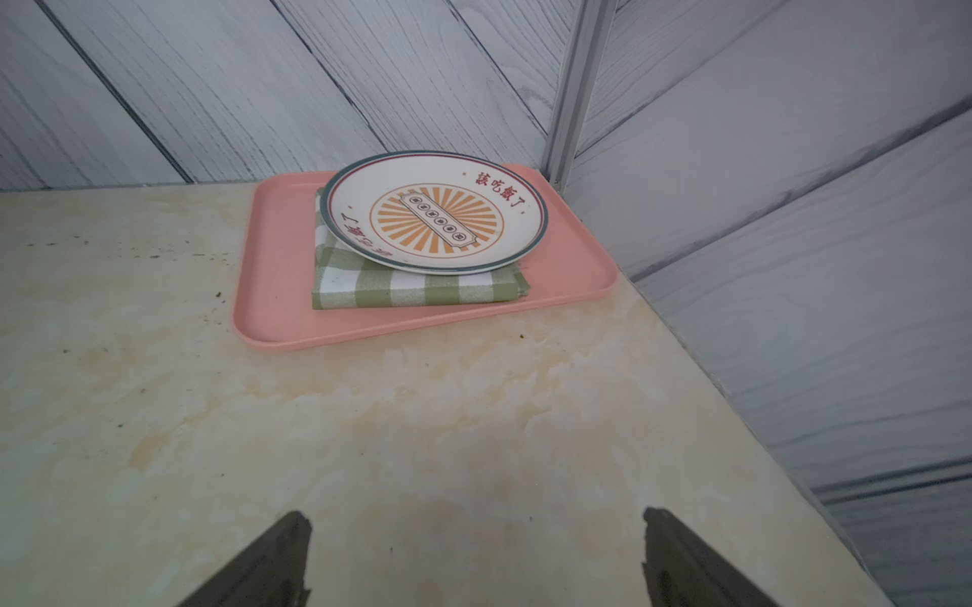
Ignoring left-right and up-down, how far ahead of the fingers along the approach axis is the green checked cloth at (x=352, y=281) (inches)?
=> 6.4 in.
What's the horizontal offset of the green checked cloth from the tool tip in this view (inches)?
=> Left by 3.6 in.
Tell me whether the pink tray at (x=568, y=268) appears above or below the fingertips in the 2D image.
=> Above.
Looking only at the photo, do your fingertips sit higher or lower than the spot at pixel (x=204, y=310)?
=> Lower.
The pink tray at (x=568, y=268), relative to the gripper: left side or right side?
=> Right.
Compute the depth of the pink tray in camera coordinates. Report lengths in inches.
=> 12.1 in.
